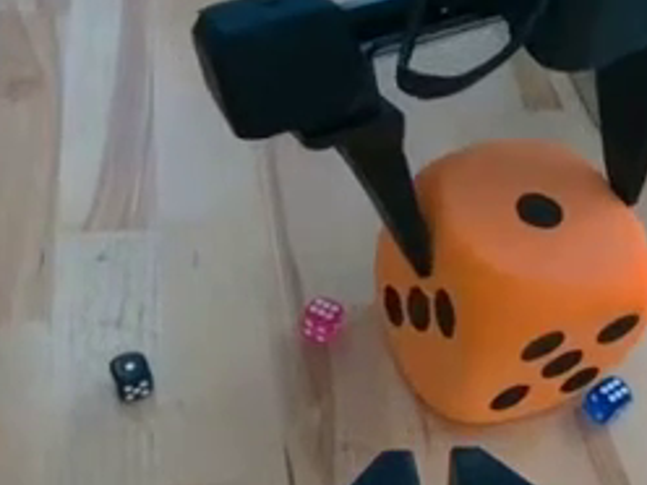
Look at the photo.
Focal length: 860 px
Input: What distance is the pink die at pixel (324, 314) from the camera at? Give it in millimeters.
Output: It's roughly 346 mm from the lens.
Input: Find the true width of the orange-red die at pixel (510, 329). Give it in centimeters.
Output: It's about 9.8 cm across.
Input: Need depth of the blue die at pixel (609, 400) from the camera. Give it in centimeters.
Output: Estimated at 34.1 cm.
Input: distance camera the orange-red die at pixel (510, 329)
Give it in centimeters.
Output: Roughly 28.8 cm.
